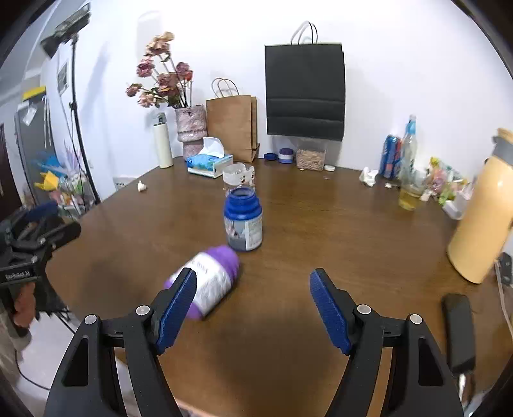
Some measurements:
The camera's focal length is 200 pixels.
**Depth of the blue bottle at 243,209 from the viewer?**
0.295 m

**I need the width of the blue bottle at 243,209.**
0.059 m

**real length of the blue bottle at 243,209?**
0.106 m

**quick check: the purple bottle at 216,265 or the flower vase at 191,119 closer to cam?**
The purple bottle

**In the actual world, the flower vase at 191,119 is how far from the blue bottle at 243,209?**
0.584 m

